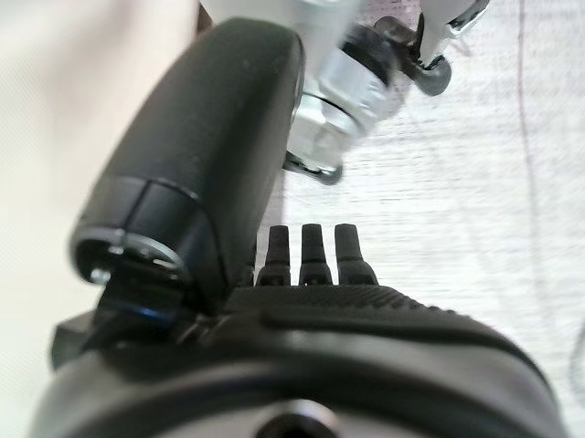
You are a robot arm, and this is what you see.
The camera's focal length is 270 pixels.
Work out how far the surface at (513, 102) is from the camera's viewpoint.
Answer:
604 mm
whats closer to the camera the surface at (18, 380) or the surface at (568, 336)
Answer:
the surface at (18, 380)
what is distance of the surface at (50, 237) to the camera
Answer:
216 mm
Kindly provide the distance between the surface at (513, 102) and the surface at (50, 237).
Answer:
848 mm
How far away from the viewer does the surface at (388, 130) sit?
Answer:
646 mm
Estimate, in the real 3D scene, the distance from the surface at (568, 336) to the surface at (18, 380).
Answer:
933 mm
